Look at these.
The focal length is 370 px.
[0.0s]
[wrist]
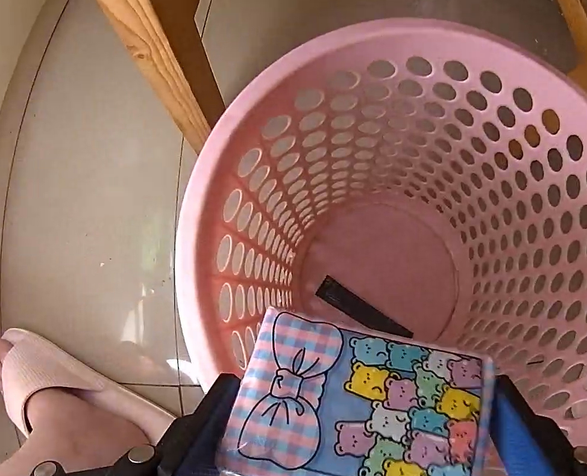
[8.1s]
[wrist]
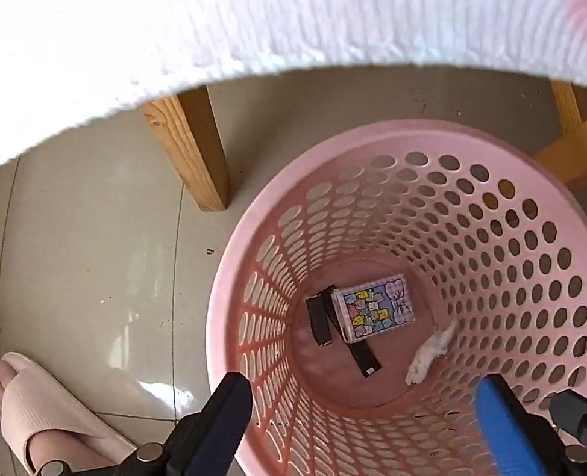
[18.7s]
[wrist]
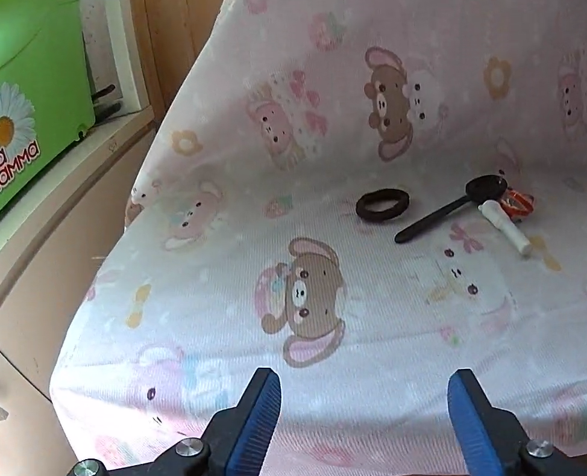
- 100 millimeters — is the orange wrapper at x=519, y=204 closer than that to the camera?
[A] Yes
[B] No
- [B] No
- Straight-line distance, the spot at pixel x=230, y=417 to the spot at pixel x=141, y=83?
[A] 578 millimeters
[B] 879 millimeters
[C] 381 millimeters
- [A] 578 millimeters
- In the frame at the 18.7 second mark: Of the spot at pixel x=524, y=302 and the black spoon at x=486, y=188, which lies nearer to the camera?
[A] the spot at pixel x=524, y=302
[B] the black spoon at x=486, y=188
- [A] the spot at pixel x=524, y=302
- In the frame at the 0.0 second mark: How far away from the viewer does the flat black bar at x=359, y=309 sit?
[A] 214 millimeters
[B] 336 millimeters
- [B] 336 millimeters
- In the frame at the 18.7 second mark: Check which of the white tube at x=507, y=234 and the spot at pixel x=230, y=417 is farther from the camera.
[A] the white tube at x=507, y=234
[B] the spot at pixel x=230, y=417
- [A] the white tube at x=507, y=234
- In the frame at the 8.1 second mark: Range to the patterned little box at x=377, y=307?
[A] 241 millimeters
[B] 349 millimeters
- [B] 349 millimeters
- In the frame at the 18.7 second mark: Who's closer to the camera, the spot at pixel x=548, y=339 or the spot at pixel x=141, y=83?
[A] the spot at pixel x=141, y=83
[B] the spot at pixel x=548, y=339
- [B] the spot at pixel x=548, y=339
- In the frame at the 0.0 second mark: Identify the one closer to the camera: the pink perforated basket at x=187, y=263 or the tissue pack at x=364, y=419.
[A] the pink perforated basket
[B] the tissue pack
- [B] the tissue pack
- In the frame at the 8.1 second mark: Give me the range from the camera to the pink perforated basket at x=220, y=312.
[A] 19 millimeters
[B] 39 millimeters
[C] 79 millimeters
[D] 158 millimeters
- [D] 158 millimeters
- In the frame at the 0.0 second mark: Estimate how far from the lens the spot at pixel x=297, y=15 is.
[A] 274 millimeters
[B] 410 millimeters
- [B] 410 millimeters
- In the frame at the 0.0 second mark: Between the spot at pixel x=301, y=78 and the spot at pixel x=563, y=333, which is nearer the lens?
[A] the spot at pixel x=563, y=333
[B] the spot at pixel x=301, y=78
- [B] the spot at pixel x=301, y=78
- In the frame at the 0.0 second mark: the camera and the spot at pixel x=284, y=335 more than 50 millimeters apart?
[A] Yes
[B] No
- [A] Yes
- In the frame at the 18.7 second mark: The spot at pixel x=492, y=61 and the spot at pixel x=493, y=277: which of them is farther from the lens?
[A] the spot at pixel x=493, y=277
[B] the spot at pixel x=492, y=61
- [B] the spot at pixel x=492, y=61
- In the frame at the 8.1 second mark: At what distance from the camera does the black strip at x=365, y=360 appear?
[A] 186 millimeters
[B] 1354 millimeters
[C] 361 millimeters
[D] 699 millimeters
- [C] 361 millimeters
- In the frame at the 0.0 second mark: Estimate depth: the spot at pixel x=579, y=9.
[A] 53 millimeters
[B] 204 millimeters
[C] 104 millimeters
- [B] 204 millimeters
